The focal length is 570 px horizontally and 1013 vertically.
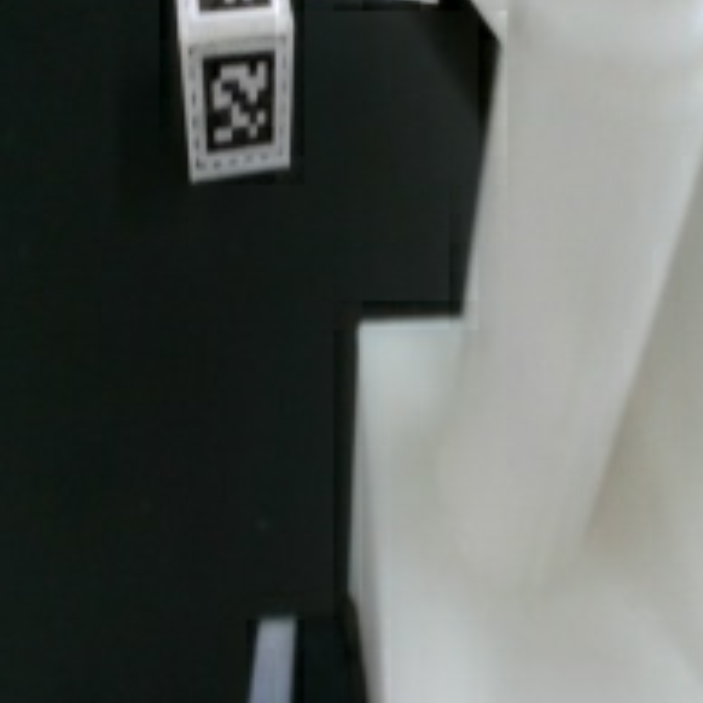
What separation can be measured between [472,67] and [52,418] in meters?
0.151

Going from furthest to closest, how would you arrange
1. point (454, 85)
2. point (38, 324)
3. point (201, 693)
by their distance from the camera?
1. point (454, 85)
2. point (38, 324)
3. point (201, 693)

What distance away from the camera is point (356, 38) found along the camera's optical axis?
204mm

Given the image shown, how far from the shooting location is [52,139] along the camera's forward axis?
171 millimetres

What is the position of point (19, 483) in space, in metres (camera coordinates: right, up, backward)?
(-0.079, -0.018, -0.134)

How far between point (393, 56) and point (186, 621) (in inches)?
5.13

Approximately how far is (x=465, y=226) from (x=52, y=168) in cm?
12.5

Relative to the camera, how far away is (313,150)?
0.183 meters

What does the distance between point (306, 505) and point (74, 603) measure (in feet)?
0.176

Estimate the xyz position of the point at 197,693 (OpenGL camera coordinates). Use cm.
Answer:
(-3.3, -4.2, -12.4)

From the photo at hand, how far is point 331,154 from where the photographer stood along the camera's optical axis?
184mm

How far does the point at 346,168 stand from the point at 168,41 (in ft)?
0.216

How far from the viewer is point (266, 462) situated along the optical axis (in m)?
0.144

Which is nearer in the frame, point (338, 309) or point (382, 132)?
point (338, 309)

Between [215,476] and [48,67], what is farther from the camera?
[48,67]

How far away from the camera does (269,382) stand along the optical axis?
152 millimetres

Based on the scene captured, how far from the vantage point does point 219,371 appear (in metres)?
0.152

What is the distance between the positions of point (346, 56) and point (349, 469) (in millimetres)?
93

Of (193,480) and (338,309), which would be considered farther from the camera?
(338,309)

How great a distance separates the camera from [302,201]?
17.6 centimetres

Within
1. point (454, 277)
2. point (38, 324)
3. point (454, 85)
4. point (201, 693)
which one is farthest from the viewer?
point (454, 85)

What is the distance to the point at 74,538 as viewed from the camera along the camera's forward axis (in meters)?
0.132

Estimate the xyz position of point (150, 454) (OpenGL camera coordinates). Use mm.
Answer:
(-50, -14, -141)
